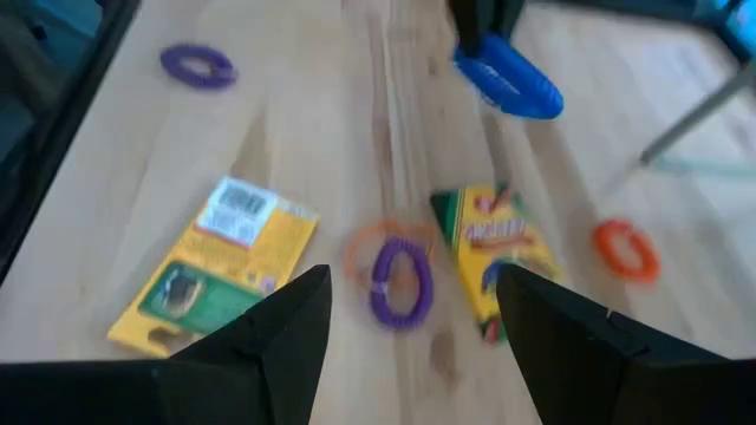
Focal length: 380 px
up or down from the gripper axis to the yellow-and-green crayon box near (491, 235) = down
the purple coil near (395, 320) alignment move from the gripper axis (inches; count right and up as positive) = -0.2, -3.5
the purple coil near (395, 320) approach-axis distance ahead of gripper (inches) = 3.9
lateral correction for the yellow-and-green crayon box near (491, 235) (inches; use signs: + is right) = +2.6
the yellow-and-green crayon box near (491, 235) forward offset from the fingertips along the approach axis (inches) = 6.2
